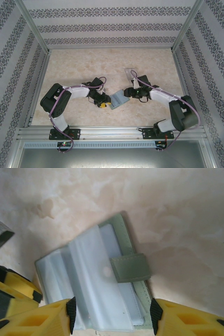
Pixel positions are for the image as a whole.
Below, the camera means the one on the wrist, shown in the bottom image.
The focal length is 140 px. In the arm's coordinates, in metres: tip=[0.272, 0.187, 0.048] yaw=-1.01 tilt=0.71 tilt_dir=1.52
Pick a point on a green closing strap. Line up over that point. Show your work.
Green closing strap: at (130, 268)
Spot straight below the gripper: (136, 290)
Gap right in the picture: about 0.003 m
Gap up in the picture: about 0.023 m
Picture right, in the arm's axes = (cos(yaw), sin(yaw)) = (cos(-1.01), sin(-1.01)) = (0.532, -0.847)
Picture up, in the arm's axes = (-sin(yaw), cos(yaw)) = (0.847, 0.532)
Move = gap right * picture right + gap up * picture up = 0.003 * (0.532, -0.847) + 0.023 * (0.847, 0.532) = (0.021, 0.010) m
Target = tip + move = (0.272, 0.187) + (0.021, 0.010) = (0.293, 0.197) m
Distance to move = sqrt(0.021^2 + 0.010^2) = 0.023 m
Lined up before the move (within 0.02 m)? 0.023 >= 0.02, so no
